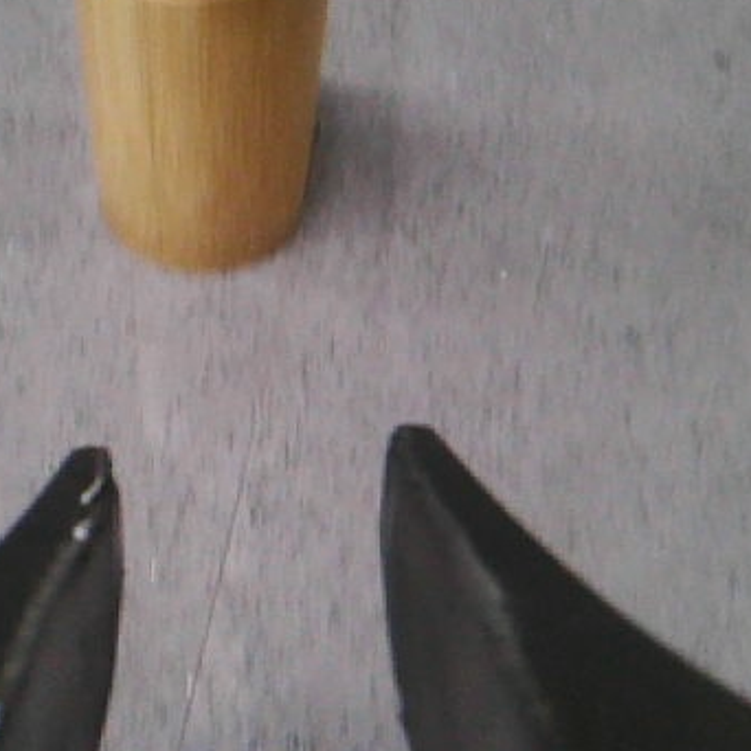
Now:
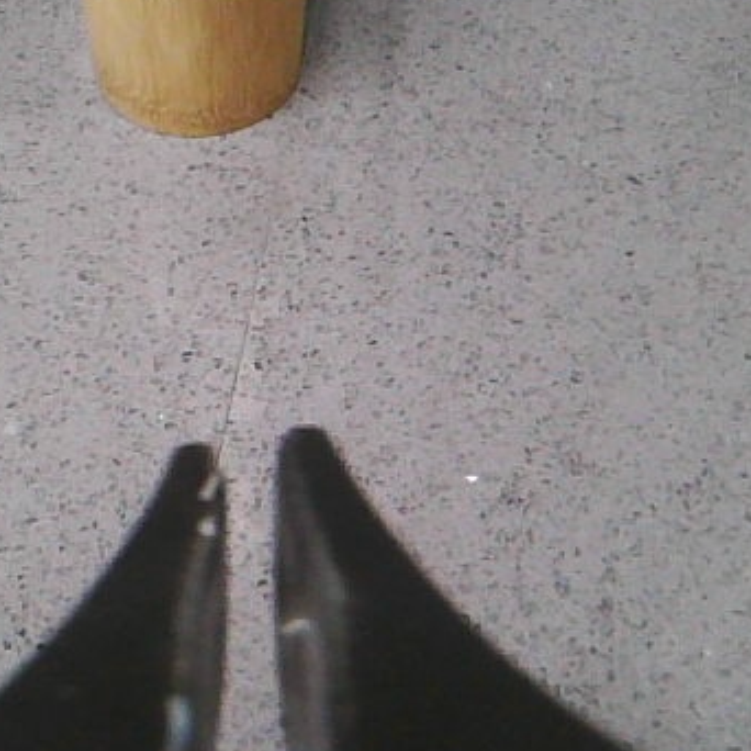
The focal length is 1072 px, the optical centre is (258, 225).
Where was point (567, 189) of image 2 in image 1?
[565, 344]
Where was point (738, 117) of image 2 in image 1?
[735, 274]
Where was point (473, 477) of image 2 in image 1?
hidden
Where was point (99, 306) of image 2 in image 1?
hidden
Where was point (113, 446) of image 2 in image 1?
hidden
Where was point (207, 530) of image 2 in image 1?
on the gripper
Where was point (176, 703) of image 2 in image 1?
on the gripper
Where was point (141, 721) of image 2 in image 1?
on the gripper
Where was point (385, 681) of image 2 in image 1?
on the gripper
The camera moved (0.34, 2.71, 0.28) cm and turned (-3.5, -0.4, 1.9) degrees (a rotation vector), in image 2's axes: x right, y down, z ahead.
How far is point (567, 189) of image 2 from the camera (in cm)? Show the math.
In image 1: (565, 344)
Lens distortion: small
With the camera's turn undone = (565, 344) rotated by (3.5, 0.4, -1.9) degrees = (574, 268)
Shift in y = 268 - 189 = 79 px
Pixels from centre = 268 - 225 = 43 px
Depth = (focal length * move down - pixels from centre * move ahead) / shift = (1072 * 2.71 - 43 * 0.28) / 79 = (2905.12 - 12.04) / 79 = 2893.08 / 79 = 36.6 cm
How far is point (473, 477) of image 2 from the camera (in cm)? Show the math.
In image 1: hidden, so can't triangulate
Depth by eye: about 30.6 cm
